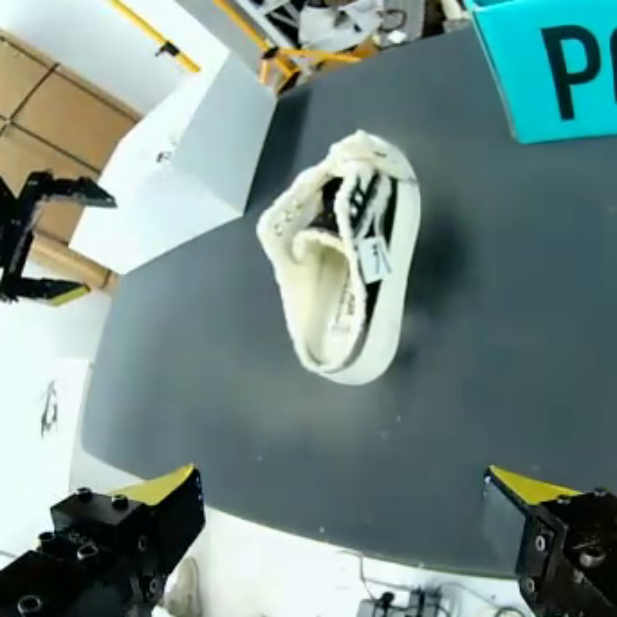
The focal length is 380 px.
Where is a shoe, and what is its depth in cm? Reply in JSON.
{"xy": [336, 237], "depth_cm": 29.3}
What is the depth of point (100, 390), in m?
0.61
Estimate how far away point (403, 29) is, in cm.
125.7
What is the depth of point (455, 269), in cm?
31.2
